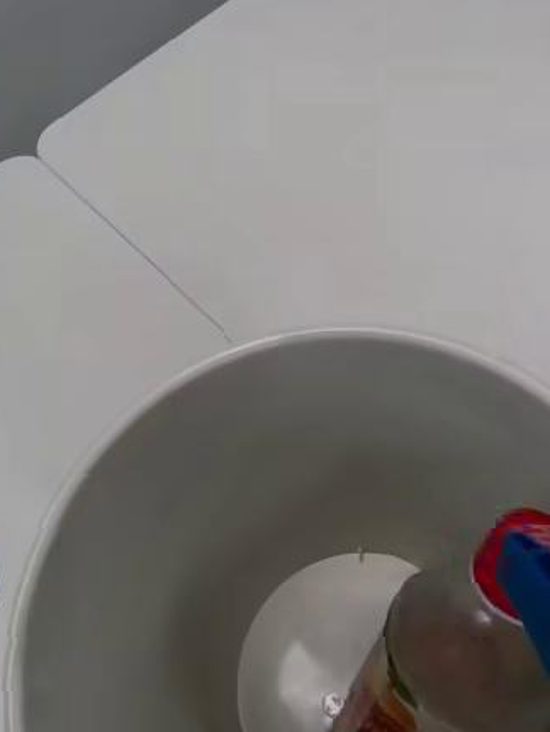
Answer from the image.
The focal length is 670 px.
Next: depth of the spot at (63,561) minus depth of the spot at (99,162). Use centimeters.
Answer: -42.1 cm.
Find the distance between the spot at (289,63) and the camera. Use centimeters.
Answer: 68.7 cm.
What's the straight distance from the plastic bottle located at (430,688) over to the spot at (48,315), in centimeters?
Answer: 45.3 cm.
